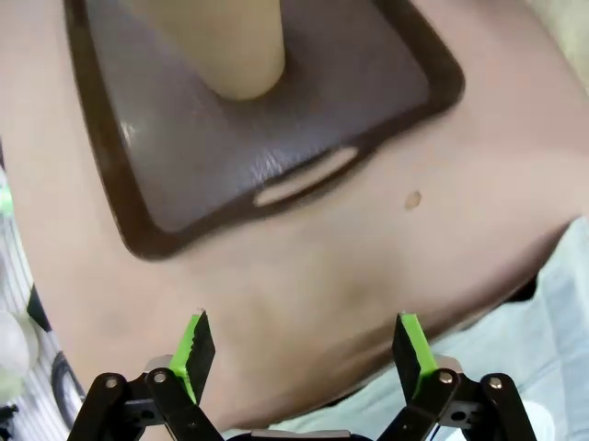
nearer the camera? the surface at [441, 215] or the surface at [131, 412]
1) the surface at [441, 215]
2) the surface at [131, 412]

2

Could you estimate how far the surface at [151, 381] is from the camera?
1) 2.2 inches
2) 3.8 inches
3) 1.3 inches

2

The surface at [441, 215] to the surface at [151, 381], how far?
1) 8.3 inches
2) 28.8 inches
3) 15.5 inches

1

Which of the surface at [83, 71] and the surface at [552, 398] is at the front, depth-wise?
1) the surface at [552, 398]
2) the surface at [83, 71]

1

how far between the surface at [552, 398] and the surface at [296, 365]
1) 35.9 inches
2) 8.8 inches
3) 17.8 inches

2

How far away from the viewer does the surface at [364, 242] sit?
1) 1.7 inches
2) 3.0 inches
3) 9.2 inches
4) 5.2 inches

3

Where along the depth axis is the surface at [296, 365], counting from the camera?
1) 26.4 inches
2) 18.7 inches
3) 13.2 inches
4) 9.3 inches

4

